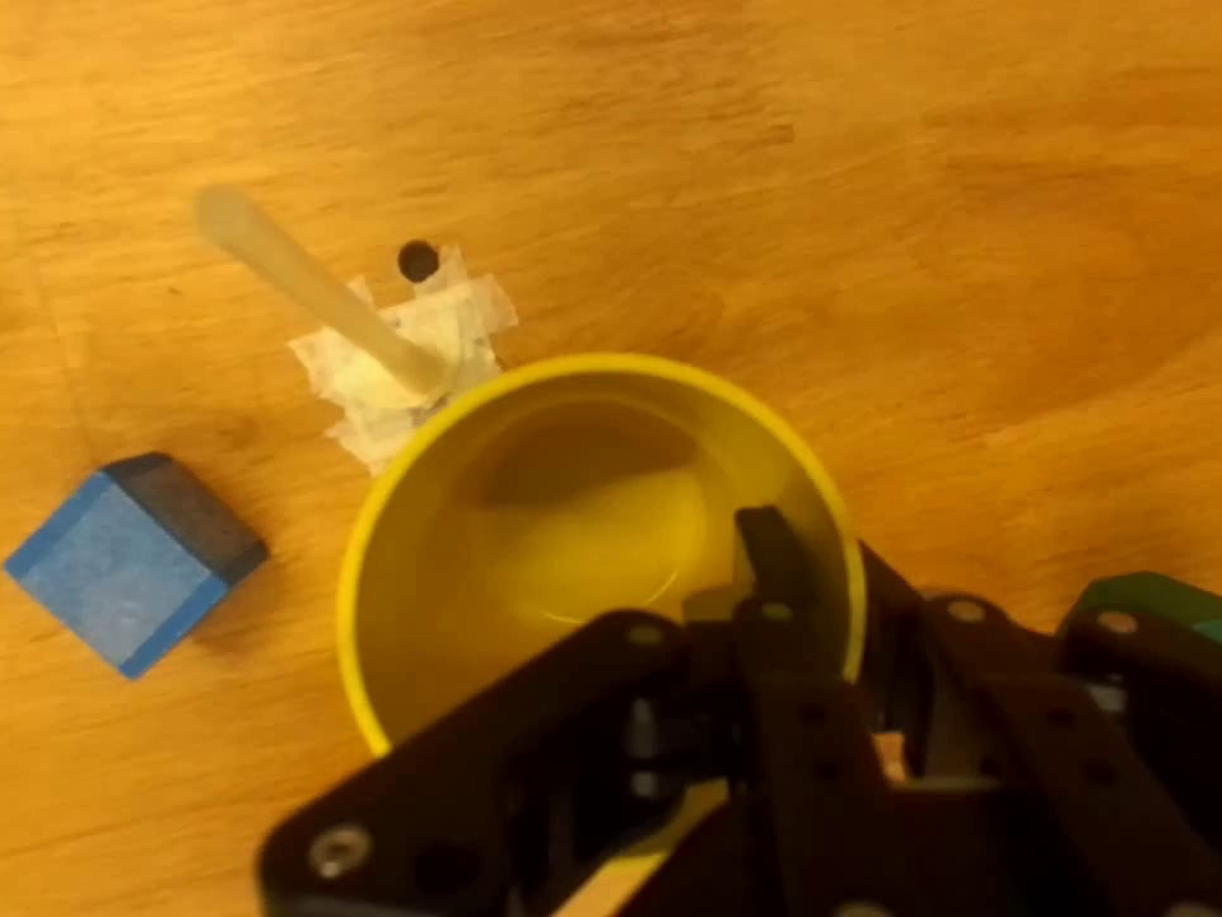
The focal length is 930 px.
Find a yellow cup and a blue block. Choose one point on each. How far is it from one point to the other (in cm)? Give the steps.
Yellow cup: pixel (554, 501), depth ≈ 20.0 cm
Blue block: pixel (141, 552), depth ≈ 18.4 cm
Offset across the image ≈ 8.0 cm
Depth offset = 20.0 − 18.4 = 1.6 cm
Distance = √(offset across the image² + depth offset²) = √(8.0² + 1.6²) = 8.2 cm
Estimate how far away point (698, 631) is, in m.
0.130
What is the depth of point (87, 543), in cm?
18.3
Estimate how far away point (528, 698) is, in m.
0.107
